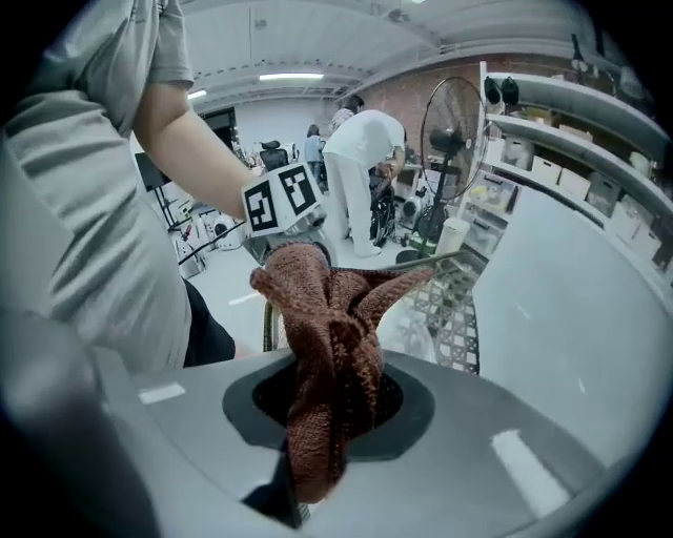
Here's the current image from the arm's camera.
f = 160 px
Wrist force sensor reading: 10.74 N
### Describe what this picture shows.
A fisheye view of a workshop-like room shows a brown cloth held up close to the camera, a person in a grey shirt on the left, and other people, a fan and storage shelves in the background.

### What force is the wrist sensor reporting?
The wrist sensor is reporting 10.74 N.

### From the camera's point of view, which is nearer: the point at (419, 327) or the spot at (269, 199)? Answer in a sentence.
The spot at (269, 199) is in front.

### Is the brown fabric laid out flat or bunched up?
It is bunched up.

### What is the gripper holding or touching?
A brown cloth

